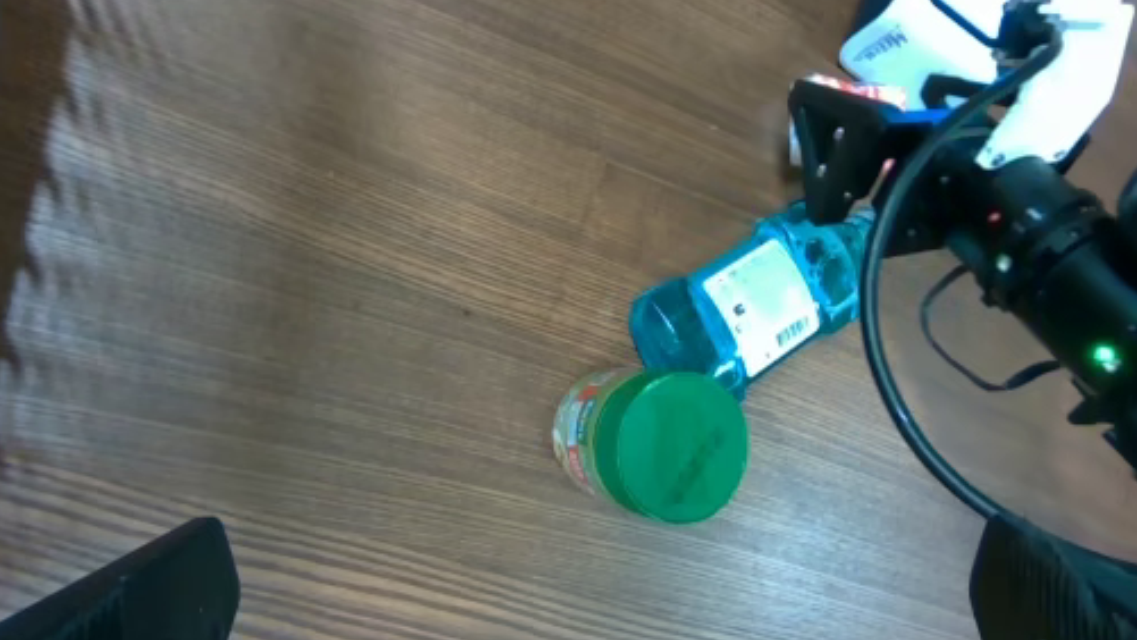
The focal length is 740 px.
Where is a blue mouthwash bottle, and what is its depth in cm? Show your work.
Pixel: (725, 318)
Endpoints: (733, 249), (794, 347)
Size in the image = sqrt((794 - 733)**2 + (347 - 249)**2) = 115 px
True size ~ 6.4 cm
Depth = focal length * true size / size in the image = 740 * 6.4 / 115 = 41.2 cm
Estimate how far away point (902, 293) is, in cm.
48.3
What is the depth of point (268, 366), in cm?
33.3
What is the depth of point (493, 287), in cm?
37.6
